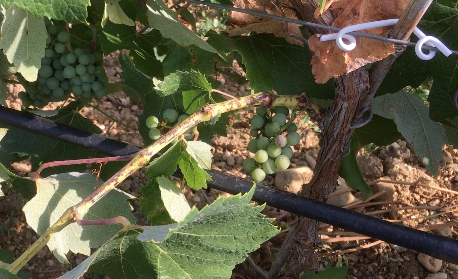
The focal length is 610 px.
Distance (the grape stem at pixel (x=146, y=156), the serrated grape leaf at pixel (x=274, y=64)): 18.8 cm
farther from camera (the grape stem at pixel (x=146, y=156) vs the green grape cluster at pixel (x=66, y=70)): the green grape cluster
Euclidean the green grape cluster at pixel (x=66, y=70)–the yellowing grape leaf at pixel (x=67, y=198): 17.3 cm
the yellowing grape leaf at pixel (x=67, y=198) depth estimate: 61.7 cm
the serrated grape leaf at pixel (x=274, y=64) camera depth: 64.7 cm
